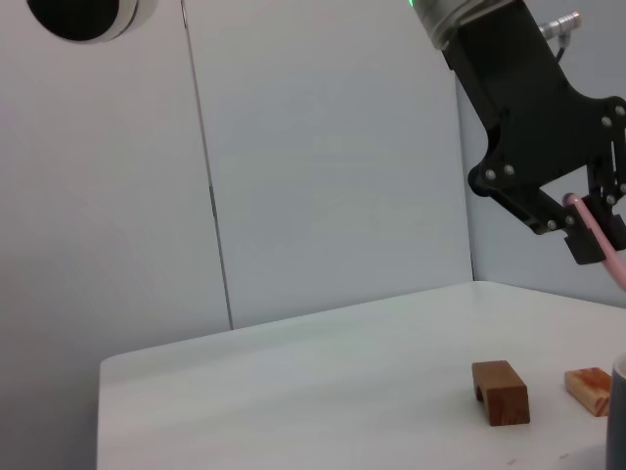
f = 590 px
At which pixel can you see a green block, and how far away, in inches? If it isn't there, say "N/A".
N/A

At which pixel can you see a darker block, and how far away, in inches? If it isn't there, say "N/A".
(502,392), 17.2 inches

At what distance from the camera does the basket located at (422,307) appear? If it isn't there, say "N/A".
N/A

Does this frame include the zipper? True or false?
False.

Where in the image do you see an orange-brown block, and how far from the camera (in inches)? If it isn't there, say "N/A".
(587,389), 17.9 inches

